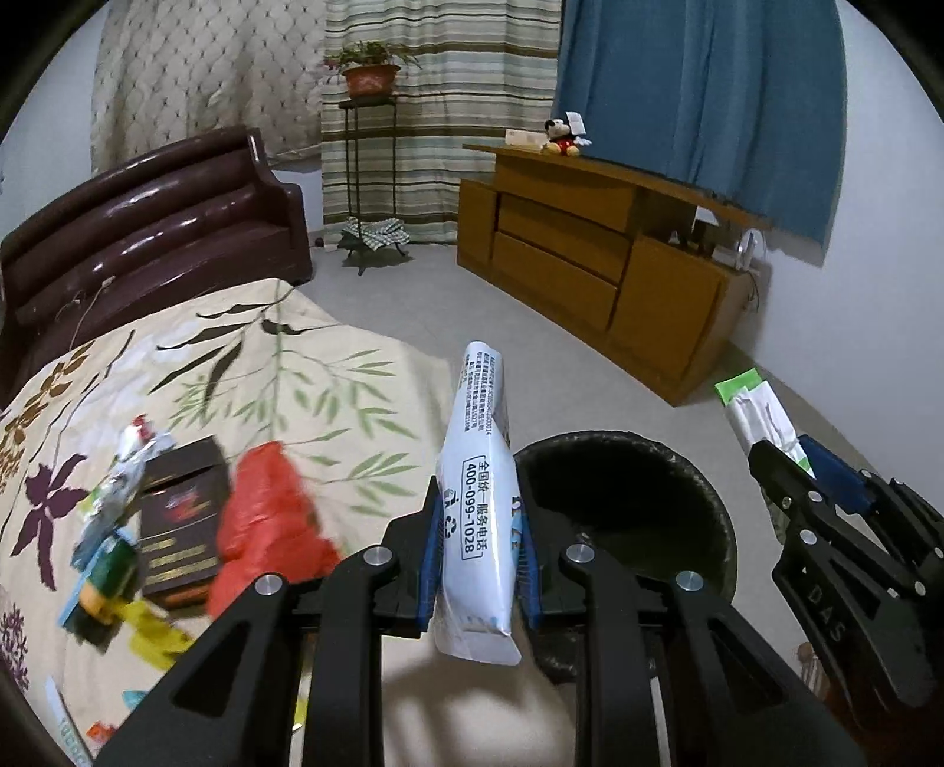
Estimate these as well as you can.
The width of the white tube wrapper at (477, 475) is 2.3 centimetres.
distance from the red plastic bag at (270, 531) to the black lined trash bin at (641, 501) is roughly 36.8 centimetres
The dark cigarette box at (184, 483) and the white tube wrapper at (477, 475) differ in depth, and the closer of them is the white tube wrapper.
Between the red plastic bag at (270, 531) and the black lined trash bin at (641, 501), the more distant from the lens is the black lined trash bin.
